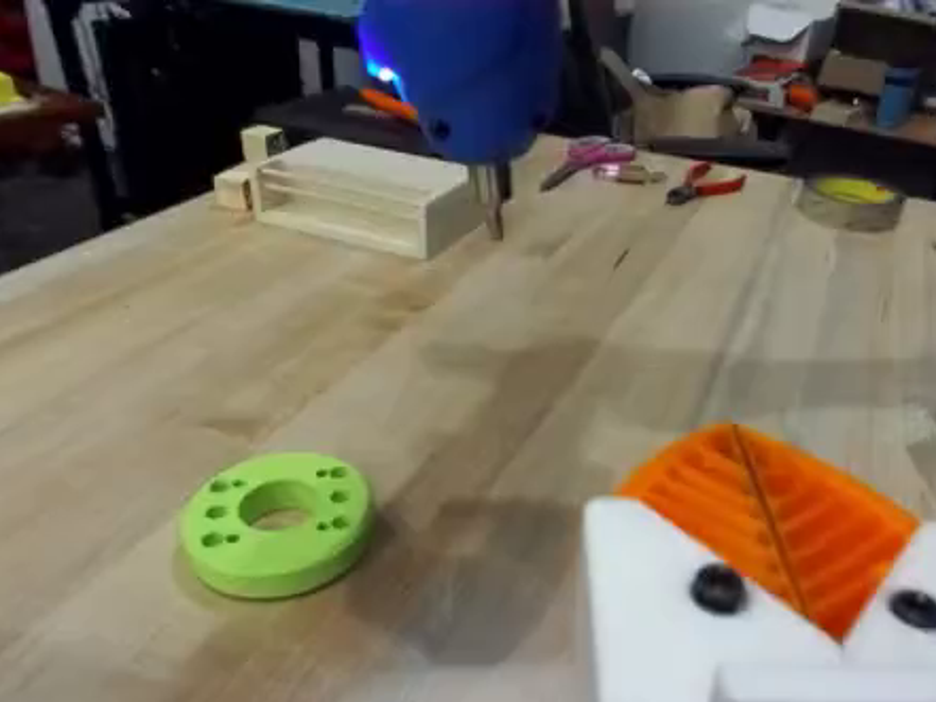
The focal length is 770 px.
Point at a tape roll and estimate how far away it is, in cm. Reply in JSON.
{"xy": [843, 202], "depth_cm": 78.5}
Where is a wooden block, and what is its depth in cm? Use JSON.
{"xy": [380, 200], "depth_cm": 67.3}
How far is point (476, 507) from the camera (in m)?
0.411
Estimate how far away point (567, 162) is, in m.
0.916
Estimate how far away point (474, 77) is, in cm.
18.0
